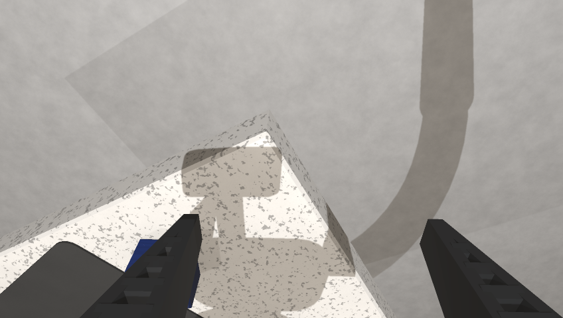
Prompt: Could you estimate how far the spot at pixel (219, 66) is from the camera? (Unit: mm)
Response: The camera is 1046 millimetres from the spot at pixel (219, 66).

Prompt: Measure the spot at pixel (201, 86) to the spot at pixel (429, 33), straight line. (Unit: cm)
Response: Best guess: 68 centimetres.

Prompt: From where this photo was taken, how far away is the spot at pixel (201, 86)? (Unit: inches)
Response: Somewhere near 43 inches.

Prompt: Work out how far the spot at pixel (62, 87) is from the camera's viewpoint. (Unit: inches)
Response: Maybe 43 inches.

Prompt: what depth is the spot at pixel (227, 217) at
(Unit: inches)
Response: The camera is 8 inches from the spot at pixel (227, 217).

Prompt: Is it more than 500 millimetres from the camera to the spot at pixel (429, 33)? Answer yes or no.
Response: yes

